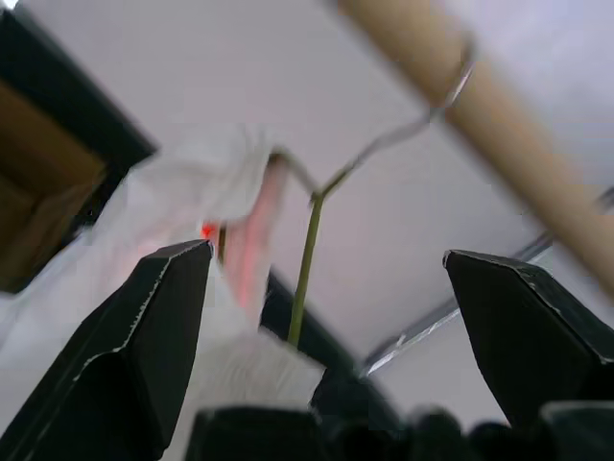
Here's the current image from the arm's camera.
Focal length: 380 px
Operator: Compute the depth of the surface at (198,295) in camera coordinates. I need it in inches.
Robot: 3.8 in.
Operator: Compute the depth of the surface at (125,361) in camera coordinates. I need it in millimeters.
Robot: 60 mm.
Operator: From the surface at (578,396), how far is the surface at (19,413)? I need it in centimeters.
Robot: 8.6 cm.
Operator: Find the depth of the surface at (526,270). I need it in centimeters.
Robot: 7.6 cm.
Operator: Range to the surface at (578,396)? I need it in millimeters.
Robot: 62 mm.
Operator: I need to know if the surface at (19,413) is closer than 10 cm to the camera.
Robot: Yes.
